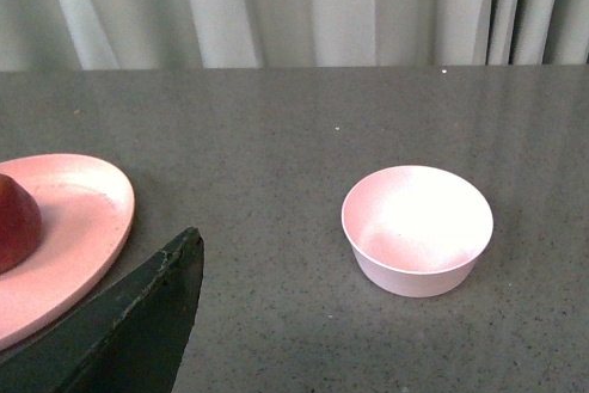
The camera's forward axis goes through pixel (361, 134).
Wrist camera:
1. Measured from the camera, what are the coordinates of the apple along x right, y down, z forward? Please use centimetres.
(-28.9, 6.3, 38.6)
